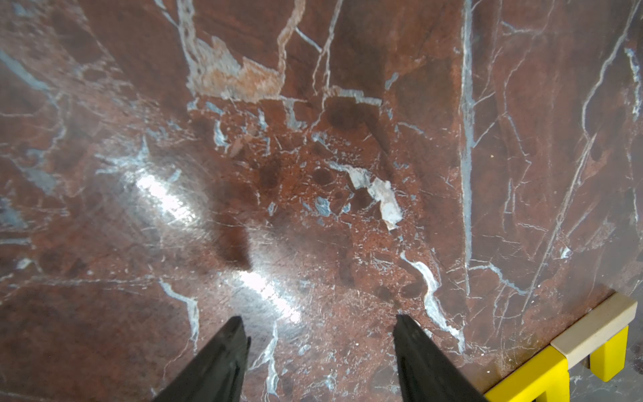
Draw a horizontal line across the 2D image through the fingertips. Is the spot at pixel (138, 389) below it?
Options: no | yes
yes
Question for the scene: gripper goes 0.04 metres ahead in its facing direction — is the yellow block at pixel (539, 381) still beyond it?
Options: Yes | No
Yes
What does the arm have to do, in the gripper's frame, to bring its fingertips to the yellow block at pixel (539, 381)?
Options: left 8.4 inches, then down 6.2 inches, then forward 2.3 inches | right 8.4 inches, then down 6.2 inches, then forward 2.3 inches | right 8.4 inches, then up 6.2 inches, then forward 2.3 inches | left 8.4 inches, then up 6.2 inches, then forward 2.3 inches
right 8.4 inches, then down 6.2 inches, then forward 2.3 inches
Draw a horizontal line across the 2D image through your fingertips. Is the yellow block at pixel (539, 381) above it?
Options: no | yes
no
